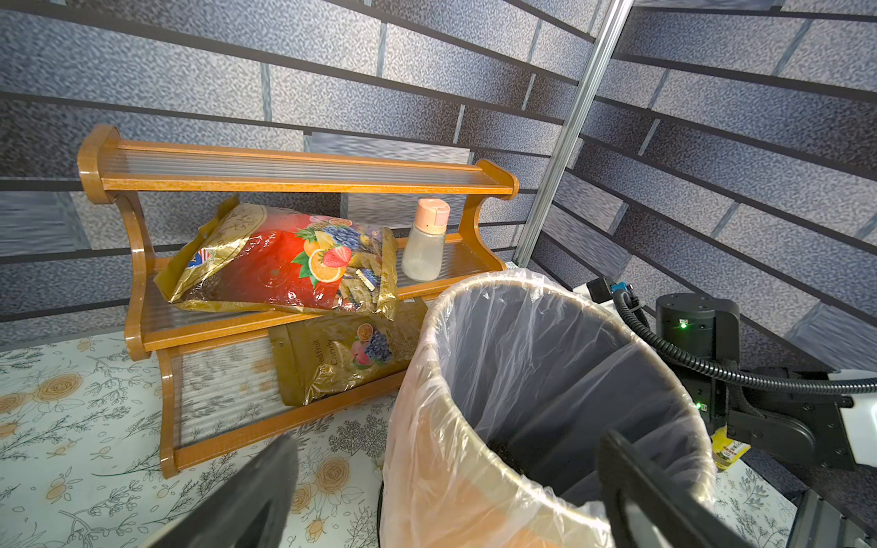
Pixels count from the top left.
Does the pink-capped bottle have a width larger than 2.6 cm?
Yes.

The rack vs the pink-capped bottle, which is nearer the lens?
The rack.

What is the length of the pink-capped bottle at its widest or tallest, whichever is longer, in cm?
12.1 cm.

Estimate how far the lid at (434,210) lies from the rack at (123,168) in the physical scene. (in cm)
31.2 cm.

